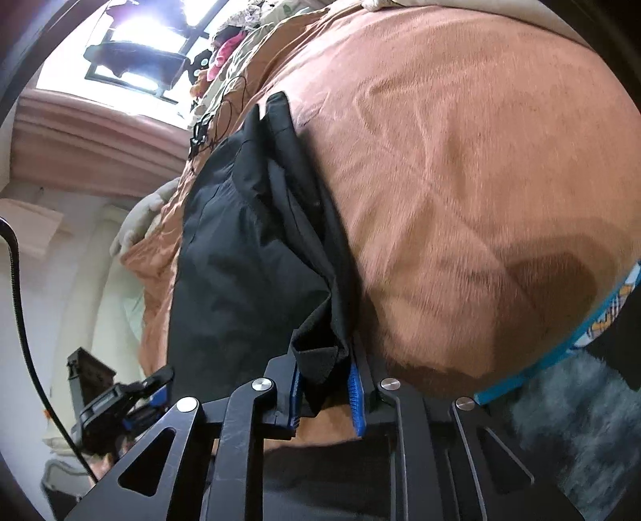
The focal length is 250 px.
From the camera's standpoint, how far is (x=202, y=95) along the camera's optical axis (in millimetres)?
1335

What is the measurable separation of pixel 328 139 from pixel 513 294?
0.180 m

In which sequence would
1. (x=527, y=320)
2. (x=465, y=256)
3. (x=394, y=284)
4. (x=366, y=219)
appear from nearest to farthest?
(x=527, y=320) → (x=465, y=256) → (x=394, y=284) → (x=366, y=219)

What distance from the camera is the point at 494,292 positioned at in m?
0.081

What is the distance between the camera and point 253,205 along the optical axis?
0.162m

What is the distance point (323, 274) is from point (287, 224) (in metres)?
0.045

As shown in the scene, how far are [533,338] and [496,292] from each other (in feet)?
0.086

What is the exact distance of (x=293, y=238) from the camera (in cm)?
14.5

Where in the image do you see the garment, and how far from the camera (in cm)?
[256,256], 15.8 cm

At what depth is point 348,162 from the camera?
160 mm

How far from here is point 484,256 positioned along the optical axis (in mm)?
86

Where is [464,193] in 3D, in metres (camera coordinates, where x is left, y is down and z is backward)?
(-0.064, -0.037, -0.095)

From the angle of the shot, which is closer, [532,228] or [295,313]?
[532,228]

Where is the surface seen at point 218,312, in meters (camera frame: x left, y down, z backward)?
(0.083, 0.029, -0.183)

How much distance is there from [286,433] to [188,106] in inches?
95.31

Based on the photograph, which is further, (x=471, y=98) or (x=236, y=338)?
(x=236, y=338)

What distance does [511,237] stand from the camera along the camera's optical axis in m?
0.078

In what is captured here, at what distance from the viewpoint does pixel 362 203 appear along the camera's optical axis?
0.140m
